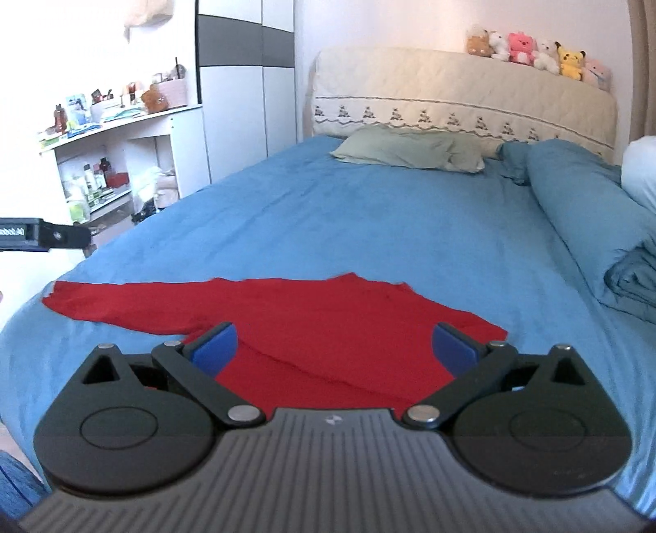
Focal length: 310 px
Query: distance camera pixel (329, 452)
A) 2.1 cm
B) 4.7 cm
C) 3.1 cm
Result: B
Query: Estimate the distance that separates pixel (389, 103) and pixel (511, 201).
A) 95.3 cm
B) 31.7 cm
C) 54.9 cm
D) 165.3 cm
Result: A
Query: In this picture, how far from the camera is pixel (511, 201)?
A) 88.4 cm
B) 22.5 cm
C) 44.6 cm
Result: A
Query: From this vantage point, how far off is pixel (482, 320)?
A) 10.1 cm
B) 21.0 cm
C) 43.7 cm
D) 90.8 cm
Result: C
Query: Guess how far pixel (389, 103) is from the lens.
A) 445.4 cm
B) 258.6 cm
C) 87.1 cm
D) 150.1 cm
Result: D
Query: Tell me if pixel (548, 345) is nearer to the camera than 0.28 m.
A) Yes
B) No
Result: B
